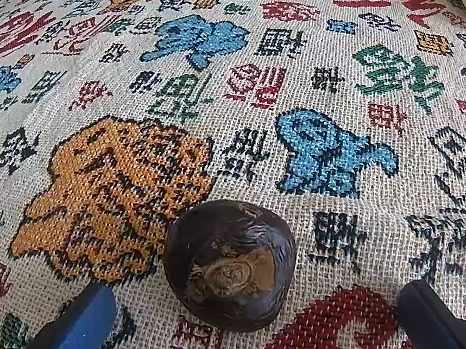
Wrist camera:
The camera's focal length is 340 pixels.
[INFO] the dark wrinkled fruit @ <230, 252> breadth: 3.9 cm.
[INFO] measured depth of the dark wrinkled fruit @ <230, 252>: 9.2 cm.
